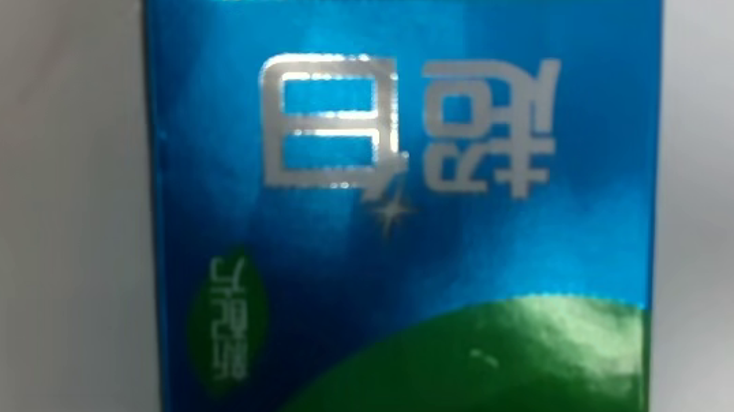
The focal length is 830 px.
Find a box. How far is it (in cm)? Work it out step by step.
Position in the image: (401, 292)
Opposite edges: (156, 276), (652, 276)
Size in the image = 652 - 156 = 496 px
Physical size ~ 5.1 cm
Distance from the camera = focal length * physical size / size in the image = 830 * 5.1 / 496 = 8.5 cm
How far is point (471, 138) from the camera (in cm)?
8.3
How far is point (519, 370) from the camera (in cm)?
8.6
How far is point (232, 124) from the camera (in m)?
0.082
